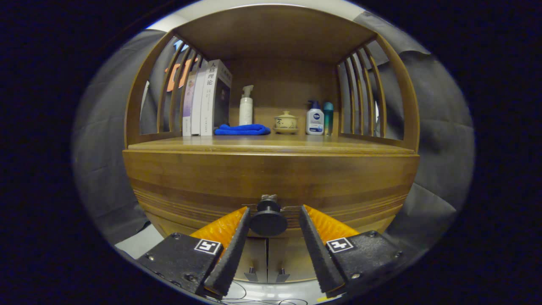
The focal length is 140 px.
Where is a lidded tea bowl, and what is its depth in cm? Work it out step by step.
Pixel: (286, 122)
Opposite edges: (275, 122), (297, 122)
Span in pixels = 297 - 275 = 22 px
Real span: about 6.8 cm
Distance from the camera = focal length * real span / span in pixels = 140 * 6.8 / 22 = 43.3 cm
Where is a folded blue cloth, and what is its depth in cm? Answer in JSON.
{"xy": [242, 129], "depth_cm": 34.2}
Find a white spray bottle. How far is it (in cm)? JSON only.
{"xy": [246, 106], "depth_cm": 41.8}
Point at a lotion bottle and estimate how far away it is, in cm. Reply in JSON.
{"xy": [314, 119], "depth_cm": 43.8}
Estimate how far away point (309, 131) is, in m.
0.45
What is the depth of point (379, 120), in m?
0.25
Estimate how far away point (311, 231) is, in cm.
9.1
